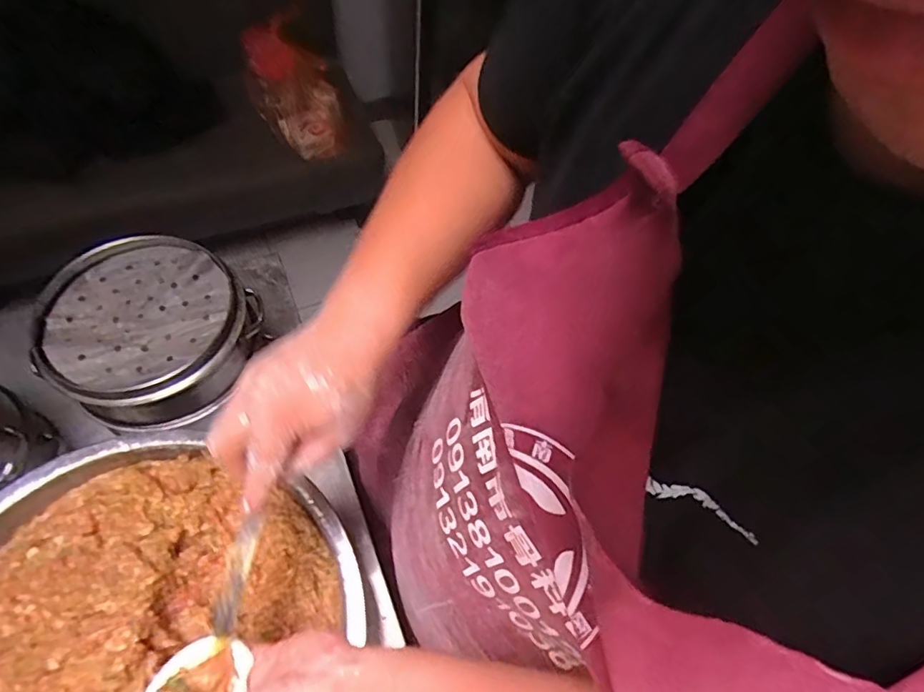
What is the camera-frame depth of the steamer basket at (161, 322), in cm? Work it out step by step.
Edges: (31, 332), (267, 334)
True size across the view ≈ 24.9 cm
Size in the image = sqrt((267 - 31)^2 + (334 - 332)^2) = 236 px
Focal length ≈ 540 px
Distance from the camera = focal length * true size / size in the image = 540 * 24.9 / 236 = 57.0 cm
